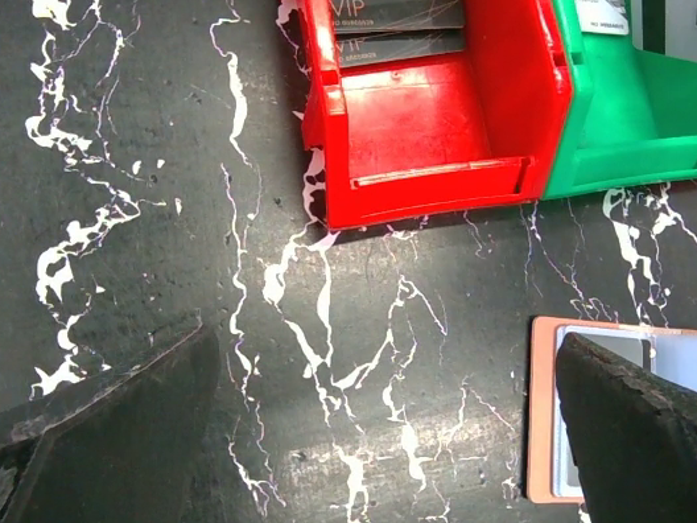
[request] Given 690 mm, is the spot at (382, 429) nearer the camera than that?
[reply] Yes
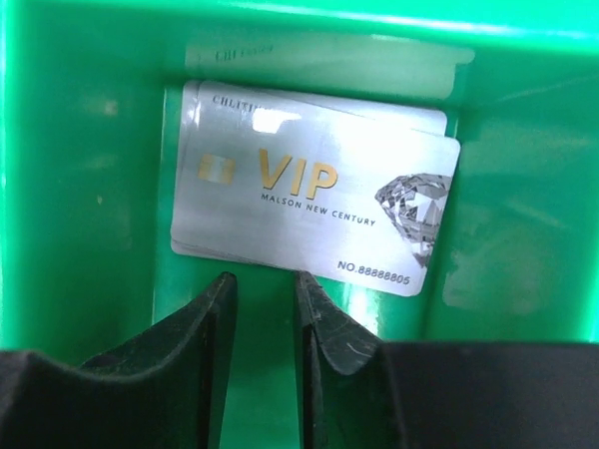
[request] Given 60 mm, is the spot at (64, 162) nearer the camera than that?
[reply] No
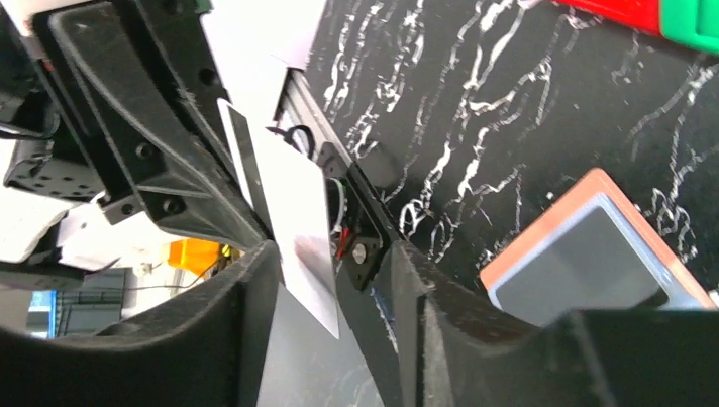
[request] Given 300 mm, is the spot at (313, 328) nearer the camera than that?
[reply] No
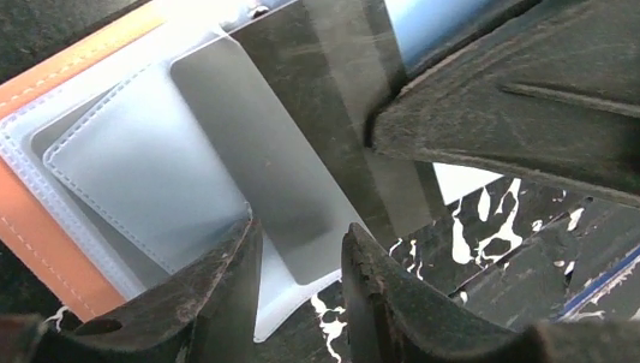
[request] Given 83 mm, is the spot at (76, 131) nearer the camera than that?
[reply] No
